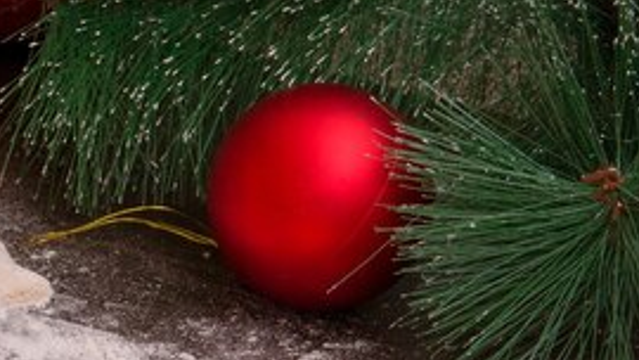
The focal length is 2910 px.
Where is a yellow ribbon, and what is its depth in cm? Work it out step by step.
Pixel: (131, 219)
Opposite edges: (29, 240), (216, 242)
Size in pixels = sqrt((216 - 29)^2 + (242 - 240)^2) = 187 px
Real size ≈ 5.8 cm
Depth = focal length * real size / size in pixels = 2910 * 5.8 / 187 = 90.3 cm
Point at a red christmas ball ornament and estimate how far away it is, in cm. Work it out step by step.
Pixel: (308, 197)
Opposite edges: (308, 309), (311, 84)
Size in pixels = sqrt((311 - 308)^2 + (309 - 84)^2) = 225 px
Real size ≈ 6.5 cm
Depth = focal length * real size / size in pixels = 2910 * 6.5 / 225 = 84.1 cm
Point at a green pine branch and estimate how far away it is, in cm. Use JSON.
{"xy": [623, 223], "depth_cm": 80.0}
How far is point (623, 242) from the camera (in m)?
0.799
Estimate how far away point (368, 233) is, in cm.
83.4
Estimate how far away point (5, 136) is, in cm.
94.8
